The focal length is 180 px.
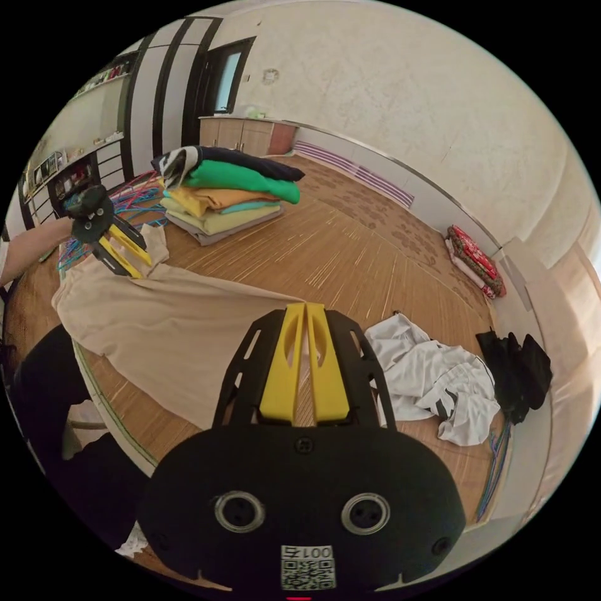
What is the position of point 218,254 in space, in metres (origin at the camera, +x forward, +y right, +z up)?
(0.387, -0.195, 0.111)

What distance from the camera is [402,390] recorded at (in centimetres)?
26.9

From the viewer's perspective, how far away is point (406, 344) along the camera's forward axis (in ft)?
1.114

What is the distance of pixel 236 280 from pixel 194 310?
10.8cm

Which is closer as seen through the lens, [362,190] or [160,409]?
[160,409]

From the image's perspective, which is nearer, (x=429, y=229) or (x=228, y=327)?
(x=228, y=327)

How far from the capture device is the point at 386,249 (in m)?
0.646

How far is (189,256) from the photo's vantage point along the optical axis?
35.9cm

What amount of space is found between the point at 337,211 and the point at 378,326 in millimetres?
562

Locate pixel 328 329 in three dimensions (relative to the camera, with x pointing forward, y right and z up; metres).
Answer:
(0.095, 0.015, -0.016)

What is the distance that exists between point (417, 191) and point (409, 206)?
0.146m

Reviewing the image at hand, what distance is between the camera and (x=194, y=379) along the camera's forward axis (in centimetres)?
22.0

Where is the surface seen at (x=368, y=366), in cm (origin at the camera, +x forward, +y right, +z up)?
(7.3, 3.1, -3.0)

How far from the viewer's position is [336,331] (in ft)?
0.301

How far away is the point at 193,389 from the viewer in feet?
0.693

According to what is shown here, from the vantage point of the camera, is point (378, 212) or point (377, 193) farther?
point (377, 193)

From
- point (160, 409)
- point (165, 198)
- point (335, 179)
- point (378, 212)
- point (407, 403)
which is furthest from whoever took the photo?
point (335, 179)

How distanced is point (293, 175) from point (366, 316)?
16.02 inches

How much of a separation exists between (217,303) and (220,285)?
0.043m

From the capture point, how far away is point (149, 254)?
1.019ft

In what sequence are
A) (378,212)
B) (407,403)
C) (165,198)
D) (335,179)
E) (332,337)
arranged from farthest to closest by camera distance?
(335,179)
(378,212)
(165,198)
(407,403)
(332,337)

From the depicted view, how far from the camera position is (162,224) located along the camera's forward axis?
397 millimetres

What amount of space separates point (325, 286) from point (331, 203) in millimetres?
552
